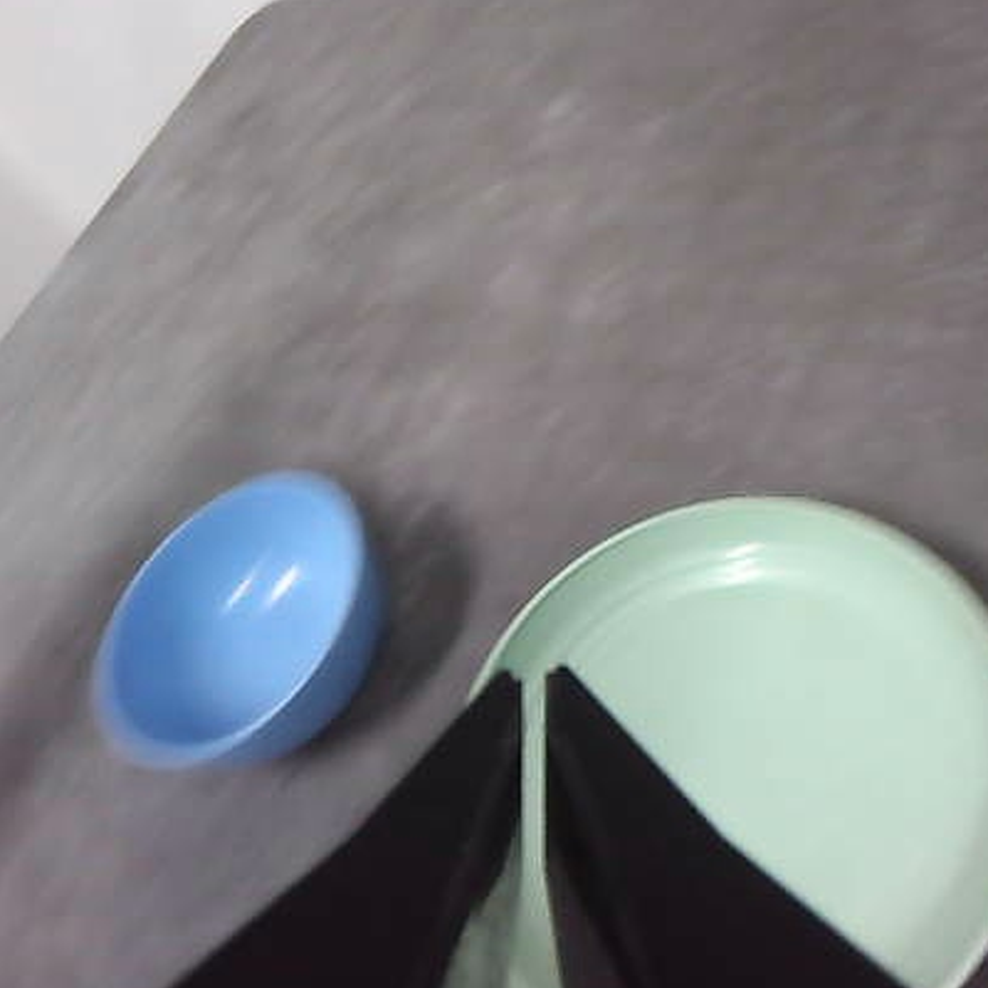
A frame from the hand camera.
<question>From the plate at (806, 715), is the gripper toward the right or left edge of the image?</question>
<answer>left</answer>
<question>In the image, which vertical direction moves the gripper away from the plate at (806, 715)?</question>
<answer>up</answer>
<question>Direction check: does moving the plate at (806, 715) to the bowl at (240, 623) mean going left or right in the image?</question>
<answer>left</answer>
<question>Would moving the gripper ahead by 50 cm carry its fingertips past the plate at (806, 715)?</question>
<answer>yes</answer>
